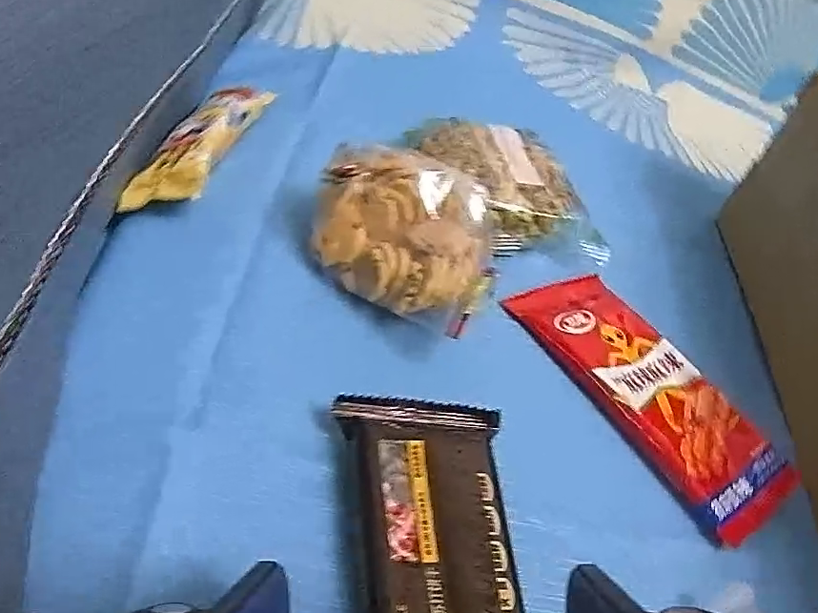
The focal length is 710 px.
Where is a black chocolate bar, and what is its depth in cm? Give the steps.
Location: (445, 582)
Opposite edges: (367, 593), (514, 574)
Size in the image = sqrt((514 - 367)^2 + (593 - 574)^2) = 148 px
Real size ≈ 4.3 cm
Depth = focal length * real size / size in the image = 710 * 4.3 / 148 = 20.6 cm
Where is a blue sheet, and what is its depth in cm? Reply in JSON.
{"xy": [223, 380], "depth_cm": 23.7}
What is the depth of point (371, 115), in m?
0.388
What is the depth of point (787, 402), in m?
0.330
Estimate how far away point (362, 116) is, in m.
0.383
